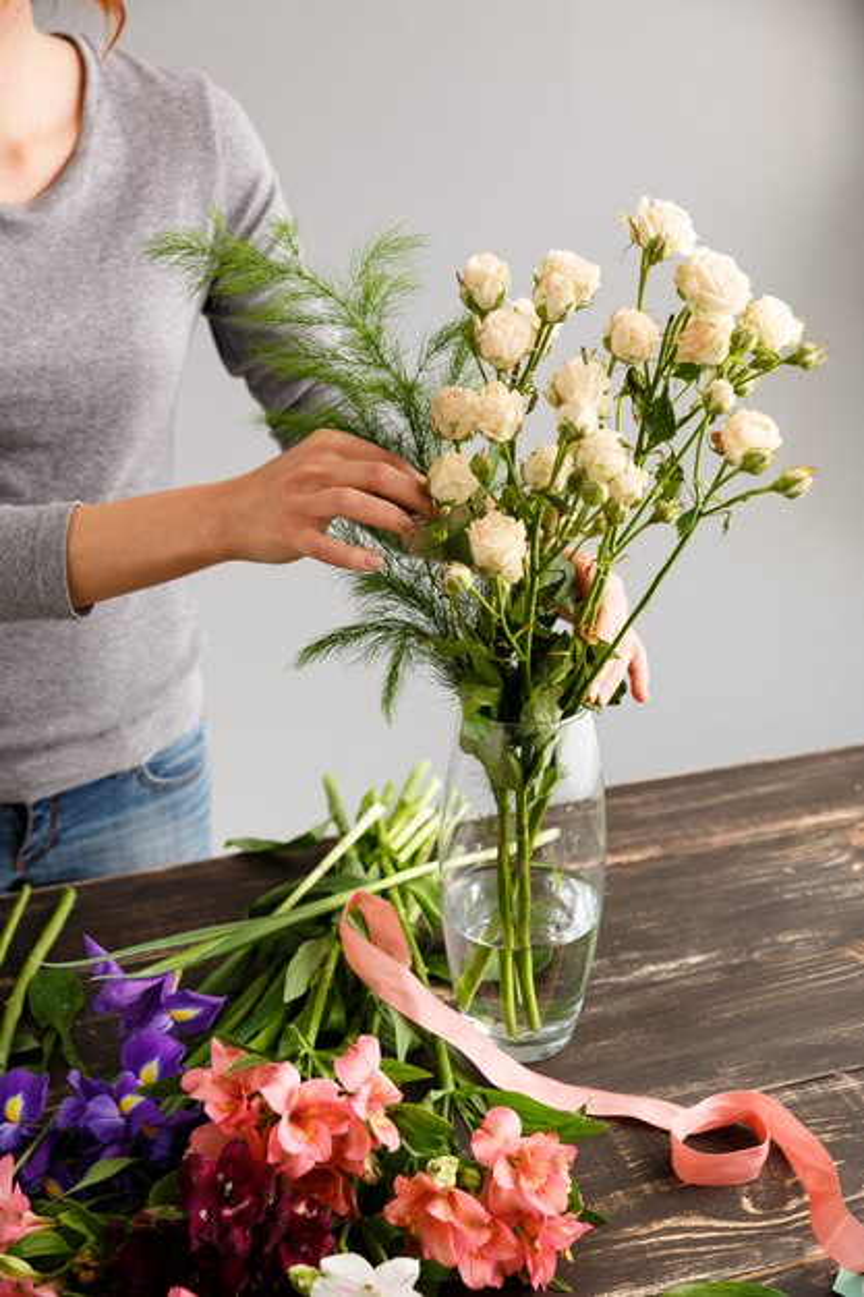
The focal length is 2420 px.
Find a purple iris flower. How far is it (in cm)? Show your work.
Location: (150, 999)
Edge pixels: (94, 974), (214, 1020)
Span in the image = √((214 - 94)² + (1020 - 974)²) = 129 px
Physical span ≈ 9.5 cm
Depth = focal length × physical span / span in the image = 2420 × 9.5 / 129 = 178.2 cm
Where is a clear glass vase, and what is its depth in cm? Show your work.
Location: (523, 879)
Edge pixels: (519, 1057), (527, 726)
Span in the image = √((527 - 519)² + (1057 - 726)²) = 331 px
Physical span ≈ 24.8 cm
Depth = focal length × physical span / span in the image = 2420 × 24.8 / 331 = 181.3 cm
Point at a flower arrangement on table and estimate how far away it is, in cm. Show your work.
Location: (521, 516)
Edge pixels: (502, 262), (533, 1057)
Span in the image = √((533 - 502)² + (1057 - 262)²) = 796 px
Physical span ≈ 56.8 cm
Depth = focal length × physical span / span in the image = 2420 × 56.8 / 796 = 172.7 cm
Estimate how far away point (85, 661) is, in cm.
239.4
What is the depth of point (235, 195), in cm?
237.9
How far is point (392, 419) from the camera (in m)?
1.805
